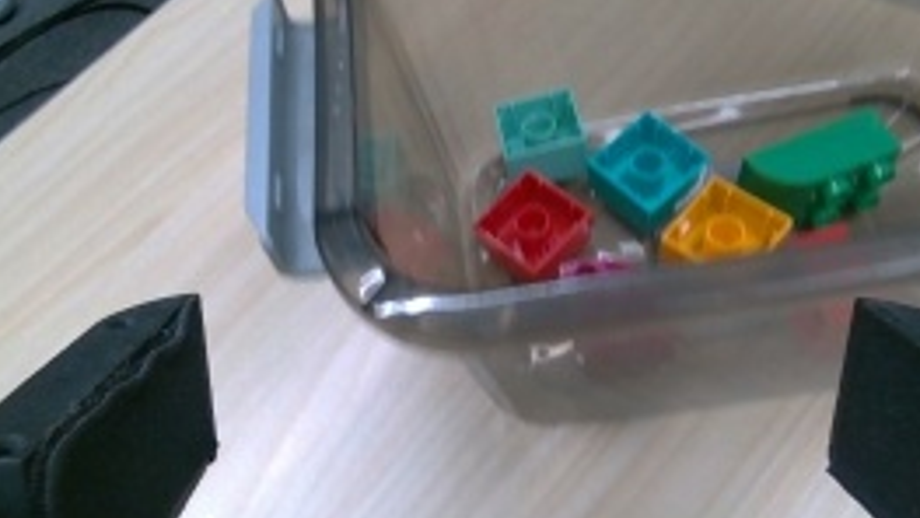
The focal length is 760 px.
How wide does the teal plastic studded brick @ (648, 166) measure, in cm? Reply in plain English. 3.8cm
